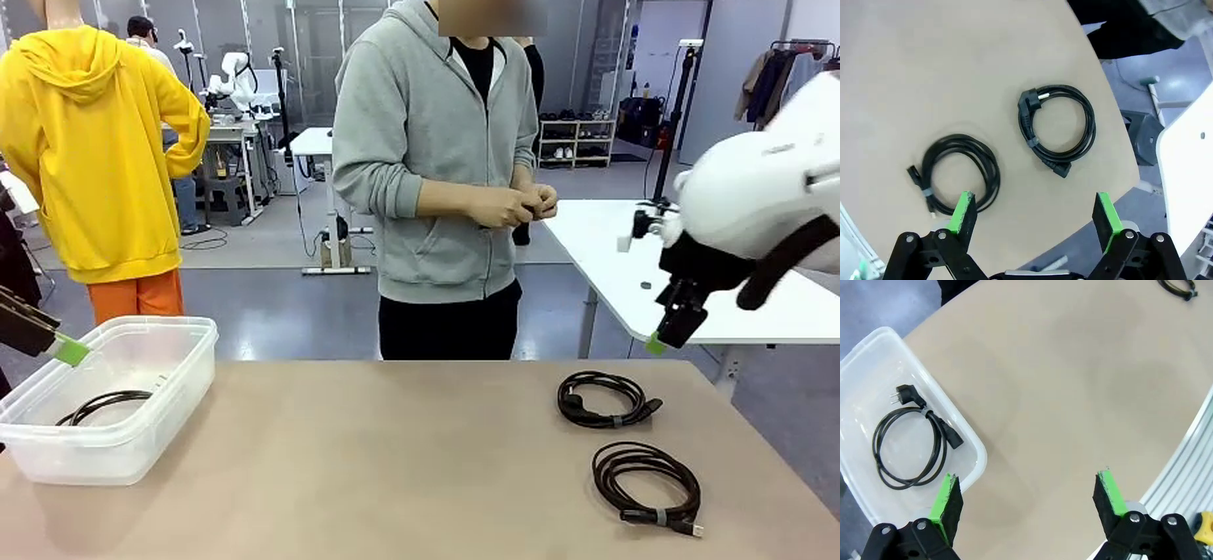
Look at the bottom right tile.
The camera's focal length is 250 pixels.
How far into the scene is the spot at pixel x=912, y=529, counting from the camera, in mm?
About 92 mm from the camera.
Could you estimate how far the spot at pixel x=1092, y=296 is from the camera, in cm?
52.7 cm, roughly.
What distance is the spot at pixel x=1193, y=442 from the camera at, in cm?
It's roughly 58.2 cm from the lens.
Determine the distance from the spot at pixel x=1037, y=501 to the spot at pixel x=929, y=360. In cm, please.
Straight line: 35.4 cm.
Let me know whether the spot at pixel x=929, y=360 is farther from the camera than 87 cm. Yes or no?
No.
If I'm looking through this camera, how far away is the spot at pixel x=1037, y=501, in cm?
The camera is 41.0 cm from the spot at pixel x=1037, y=501.
